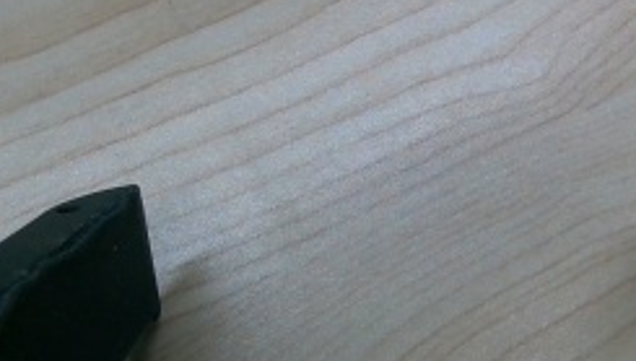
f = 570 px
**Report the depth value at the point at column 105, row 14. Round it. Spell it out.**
thirteen centimetres

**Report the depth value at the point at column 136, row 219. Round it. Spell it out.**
eight centimetres

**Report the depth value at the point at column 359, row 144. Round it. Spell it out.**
eleven centimetres

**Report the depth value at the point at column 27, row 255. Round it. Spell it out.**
seven centimetres

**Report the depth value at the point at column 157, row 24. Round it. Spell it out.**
thirteen centimetres

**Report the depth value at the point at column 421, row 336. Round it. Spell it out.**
nine centimetres

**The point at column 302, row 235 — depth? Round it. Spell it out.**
ten centimetres

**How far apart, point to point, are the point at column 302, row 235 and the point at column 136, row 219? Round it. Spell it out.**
three centimetres

